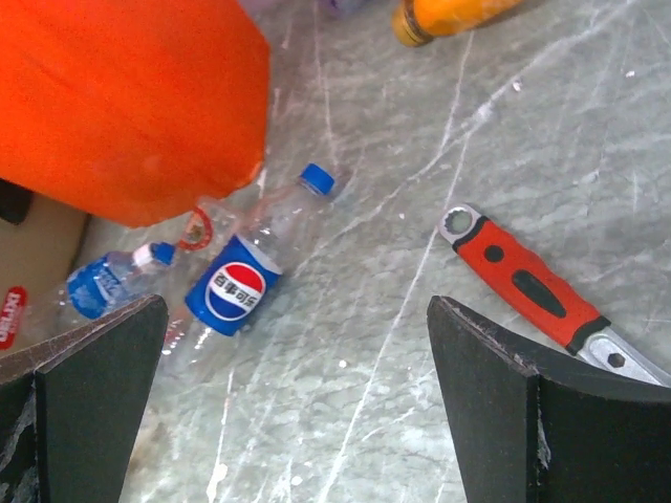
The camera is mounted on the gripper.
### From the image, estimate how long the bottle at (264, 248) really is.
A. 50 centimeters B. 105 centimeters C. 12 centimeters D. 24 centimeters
D. 24 centimeters

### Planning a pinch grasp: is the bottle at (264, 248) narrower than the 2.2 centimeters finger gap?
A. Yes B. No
B. No

